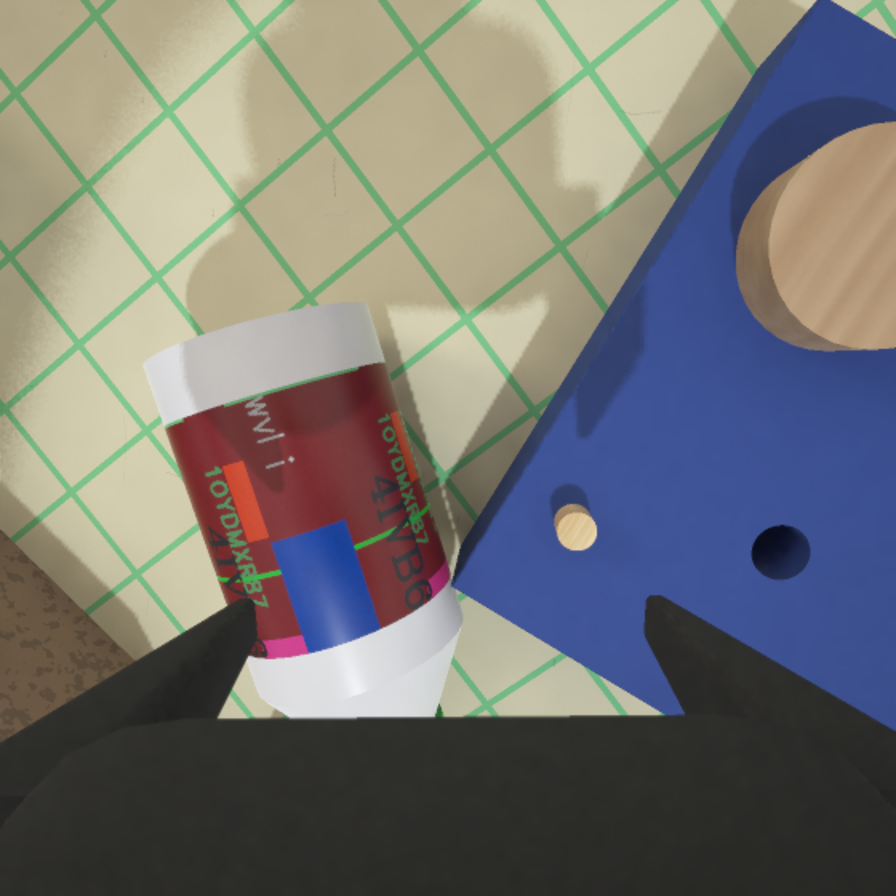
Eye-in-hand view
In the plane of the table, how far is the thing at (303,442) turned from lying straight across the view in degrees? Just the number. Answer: 73
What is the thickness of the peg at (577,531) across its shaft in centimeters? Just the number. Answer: 0.9
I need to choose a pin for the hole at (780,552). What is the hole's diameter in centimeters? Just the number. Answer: 1.3
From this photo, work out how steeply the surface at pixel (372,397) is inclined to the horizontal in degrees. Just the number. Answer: 65
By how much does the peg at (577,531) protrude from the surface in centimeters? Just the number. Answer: 0.9
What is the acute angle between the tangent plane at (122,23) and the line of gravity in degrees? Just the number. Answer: 90
